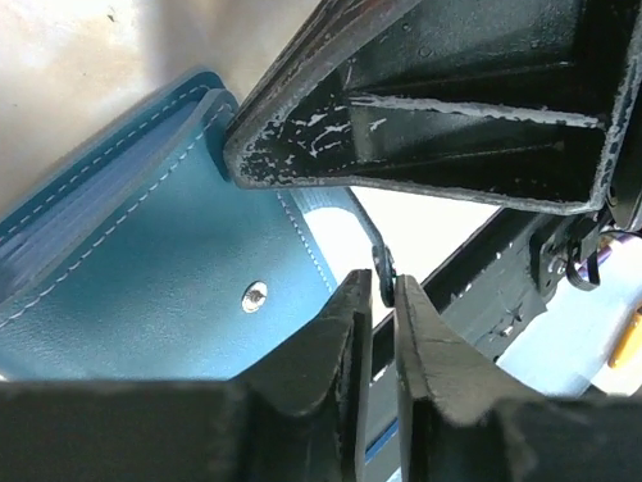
### How far is point column 259, row 7 from point column 192, row 166?
A. 0.041m B. 0.011m C. 0.021m
A. 0.041m

### Give me the depth of point column 396, row 298.
A. 0.122m B. 0.253m C. 0.525m
A. 0.122m

### So how far away from us is point column 31, row 187 in this picture?
A. 0.061m B. 0.118m
B. 0.118m

### camera to point column 631, row 198 longer than camera to point column 192, row 166?
A. Yes B. No
B. No

### Distance, point column 396, row 298 to point column 31, row 187?
A. 0.190m B. 0.079m C. 0.122m D. 0.051m
B. 0.079m

### Between point column 259, row 7 and point column 538, row 267, which is at greater depth?
A. point column 538, row 267 B. point column 259, row 7
A. point column 538, row 267

### How far away does point column 336, row 177 sit from the point where this was shot?
A. 0.172m B. 0.242m C. 0.123m D. 0.087m
C. 0.123m

